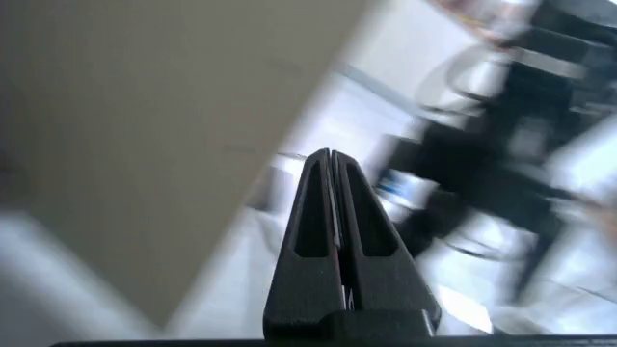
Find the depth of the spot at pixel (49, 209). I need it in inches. 22.0 in
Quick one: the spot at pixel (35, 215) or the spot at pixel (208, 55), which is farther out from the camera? the spot at pixel (35, 215)
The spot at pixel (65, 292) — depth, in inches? 24.7 in
